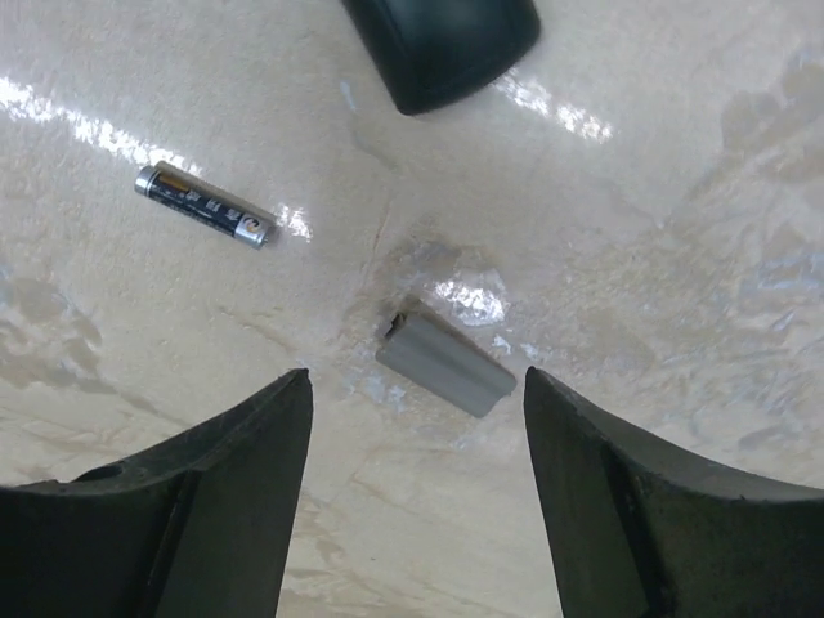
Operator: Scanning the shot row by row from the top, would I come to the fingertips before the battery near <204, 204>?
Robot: no
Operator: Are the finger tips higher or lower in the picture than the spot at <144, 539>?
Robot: higher
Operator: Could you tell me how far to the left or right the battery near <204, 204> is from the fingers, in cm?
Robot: left: 6.8
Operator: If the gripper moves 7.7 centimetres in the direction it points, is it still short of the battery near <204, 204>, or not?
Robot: no
